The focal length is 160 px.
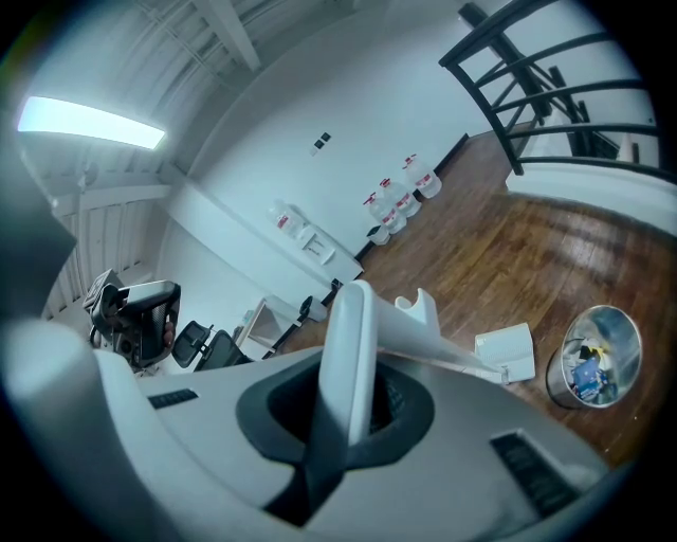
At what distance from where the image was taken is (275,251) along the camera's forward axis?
1.83 metres

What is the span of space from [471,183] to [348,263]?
5.054ft

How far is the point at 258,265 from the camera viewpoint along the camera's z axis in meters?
1.87

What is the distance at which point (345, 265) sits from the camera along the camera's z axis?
73.31 inches

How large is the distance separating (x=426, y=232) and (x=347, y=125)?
5.085 feet

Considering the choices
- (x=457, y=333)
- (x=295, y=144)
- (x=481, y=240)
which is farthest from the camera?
(x=295, y=144)

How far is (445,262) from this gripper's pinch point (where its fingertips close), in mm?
1181

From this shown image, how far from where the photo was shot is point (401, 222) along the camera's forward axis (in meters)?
1.75

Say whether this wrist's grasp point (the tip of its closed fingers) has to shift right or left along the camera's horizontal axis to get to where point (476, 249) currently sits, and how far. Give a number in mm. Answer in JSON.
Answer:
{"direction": "right", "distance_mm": 888}

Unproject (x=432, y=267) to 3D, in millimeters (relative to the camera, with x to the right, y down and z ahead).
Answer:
(691, -12, 1086)

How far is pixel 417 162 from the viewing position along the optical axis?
146.0cm

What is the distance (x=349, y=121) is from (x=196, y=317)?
12.741 feet

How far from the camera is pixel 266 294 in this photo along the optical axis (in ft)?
7.41

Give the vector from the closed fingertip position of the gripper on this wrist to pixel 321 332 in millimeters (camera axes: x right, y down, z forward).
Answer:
(-213, 722, 1733)

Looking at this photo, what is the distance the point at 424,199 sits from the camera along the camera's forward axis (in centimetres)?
170.4

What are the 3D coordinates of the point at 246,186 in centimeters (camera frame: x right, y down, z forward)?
(-113.0, -100.6, 166.3)

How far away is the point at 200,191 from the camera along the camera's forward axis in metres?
1.48

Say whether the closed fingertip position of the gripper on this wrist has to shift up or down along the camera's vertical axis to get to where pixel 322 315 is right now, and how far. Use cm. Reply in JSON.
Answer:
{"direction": "down", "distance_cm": 54.5}

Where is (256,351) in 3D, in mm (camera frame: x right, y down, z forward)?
(-1506, 1514, 2515)

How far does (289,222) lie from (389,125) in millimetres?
1728

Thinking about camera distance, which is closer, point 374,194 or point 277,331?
point 374,194

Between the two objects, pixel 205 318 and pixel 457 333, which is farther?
pixel 205 318

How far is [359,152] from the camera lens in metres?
1.65

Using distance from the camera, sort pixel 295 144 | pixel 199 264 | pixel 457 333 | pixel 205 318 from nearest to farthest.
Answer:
pixel 457 333 → pixel 295 144 → pixel 199 264 → pixel 205 318

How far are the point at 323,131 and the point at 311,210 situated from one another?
3.176 feet

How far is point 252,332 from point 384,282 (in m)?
2.37
